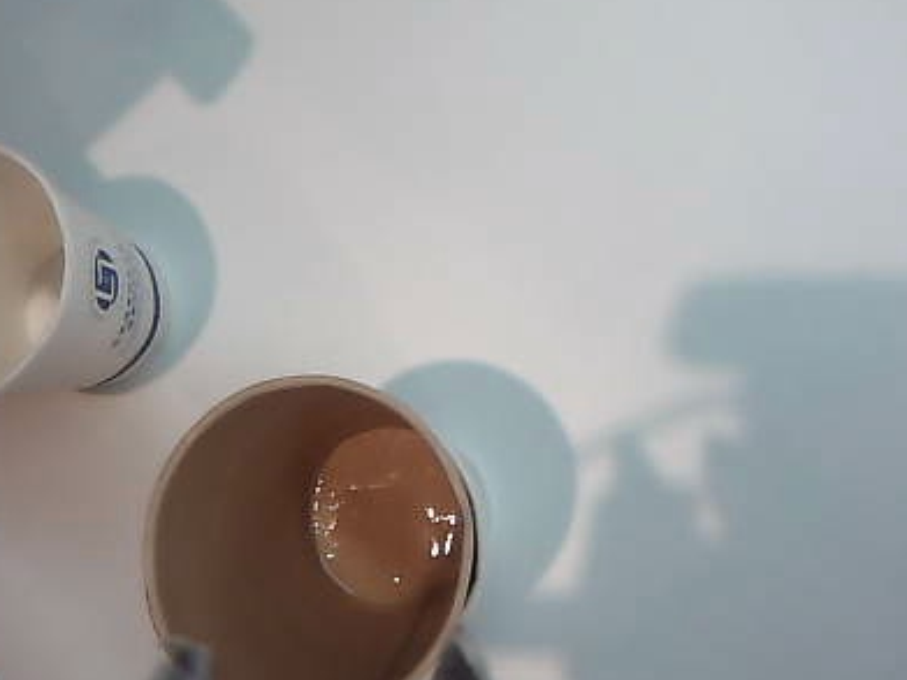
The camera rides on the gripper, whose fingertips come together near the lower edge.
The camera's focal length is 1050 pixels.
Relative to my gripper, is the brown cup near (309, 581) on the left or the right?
Left.
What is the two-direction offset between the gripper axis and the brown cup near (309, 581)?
27 millimetres left; 159 millimetres down.
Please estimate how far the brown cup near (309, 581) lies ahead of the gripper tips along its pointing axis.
Around 144 millimetres.
